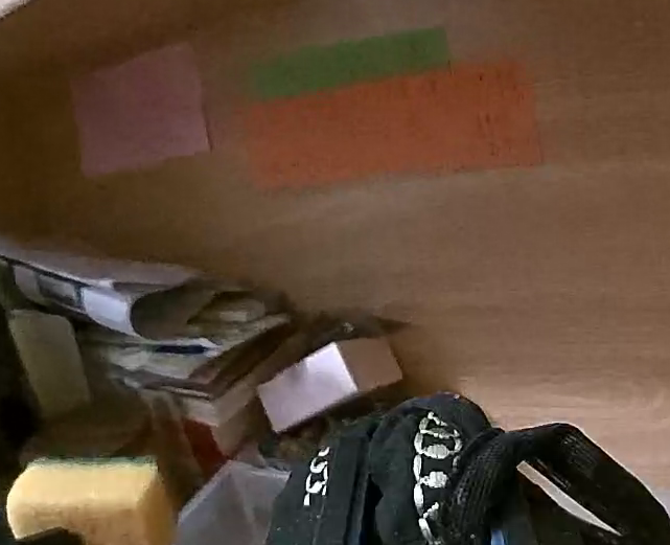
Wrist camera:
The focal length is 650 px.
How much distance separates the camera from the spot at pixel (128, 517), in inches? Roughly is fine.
Estimated at 8in.
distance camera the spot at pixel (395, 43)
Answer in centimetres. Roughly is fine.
Estimated at 38cm.
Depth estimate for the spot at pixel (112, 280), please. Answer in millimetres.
Depth: 383mm.
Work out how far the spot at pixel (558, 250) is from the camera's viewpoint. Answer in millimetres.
Looks like 376mm.
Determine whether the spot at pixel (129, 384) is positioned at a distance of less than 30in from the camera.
yep
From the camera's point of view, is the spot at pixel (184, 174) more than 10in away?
yep
